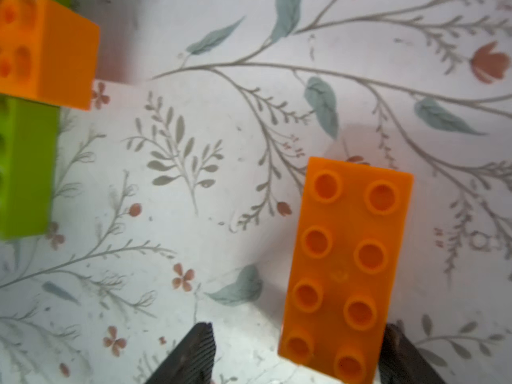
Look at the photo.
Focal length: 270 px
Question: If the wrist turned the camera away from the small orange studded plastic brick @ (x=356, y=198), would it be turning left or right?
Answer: left

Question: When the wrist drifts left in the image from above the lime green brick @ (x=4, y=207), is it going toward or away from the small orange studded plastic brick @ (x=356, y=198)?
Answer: away from

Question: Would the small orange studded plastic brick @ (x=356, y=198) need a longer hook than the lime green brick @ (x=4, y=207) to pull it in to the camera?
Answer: no

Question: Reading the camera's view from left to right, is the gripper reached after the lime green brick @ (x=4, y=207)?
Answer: yes

